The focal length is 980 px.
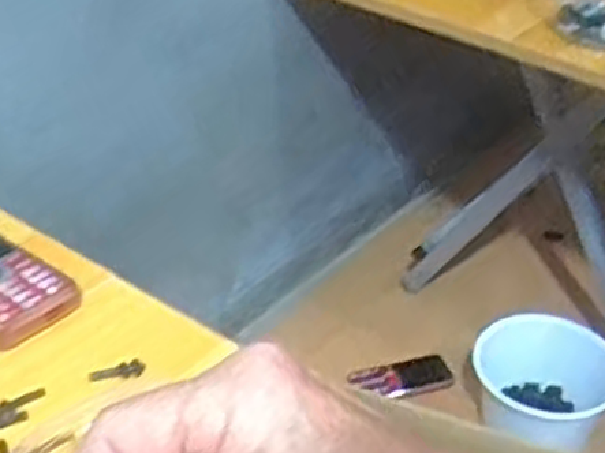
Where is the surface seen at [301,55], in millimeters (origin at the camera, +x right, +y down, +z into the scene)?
(-2, -210, 1191)

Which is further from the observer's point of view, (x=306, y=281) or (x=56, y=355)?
(x=306, y=281)

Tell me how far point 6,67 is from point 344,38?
636 millimetres

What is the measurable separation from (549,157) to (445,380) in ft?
1.048

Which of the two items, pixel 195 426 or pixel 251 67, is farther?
pixel 251 67

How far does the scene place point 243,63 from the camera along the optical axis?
1116 mm

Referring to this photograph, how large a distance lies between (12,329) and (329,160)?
79.7 cm

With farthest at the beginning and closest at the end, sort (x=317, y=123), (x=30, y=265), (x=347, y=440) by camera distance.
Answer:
(x=317, y=123) → (x=30, y=265) → (x=347, y=440)

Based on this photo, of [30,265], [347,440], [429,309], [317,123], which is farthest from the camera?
[429,309]

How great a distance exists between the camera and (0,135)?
33.76 inches

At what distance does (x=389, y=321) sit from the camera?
1.392 metres

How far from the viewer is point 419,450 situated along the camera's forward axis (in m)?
0.276

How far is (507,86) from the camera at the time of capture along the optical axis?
1165 mm

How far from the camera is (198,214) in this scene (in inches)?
45.44

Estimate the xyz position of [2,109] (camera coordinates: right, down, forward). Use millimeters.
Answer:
(-256, -100, 852)

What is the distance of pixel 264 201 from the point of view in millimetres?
1243

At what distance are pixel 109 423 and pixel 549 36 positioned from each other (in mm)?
759

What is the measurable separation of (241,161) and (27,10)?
1.284 feet

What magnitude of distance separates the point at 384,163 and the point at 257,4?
0.403 m

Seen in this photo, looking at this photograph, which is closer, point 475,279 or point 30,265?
point 30,265

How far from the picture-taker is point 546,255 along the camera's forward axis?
5.007 ft

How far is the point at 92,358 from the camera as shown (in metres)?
0.546

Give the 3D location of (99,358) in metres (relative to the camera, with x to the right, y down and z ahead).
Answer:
(-0.110, 0.072, 0.548)
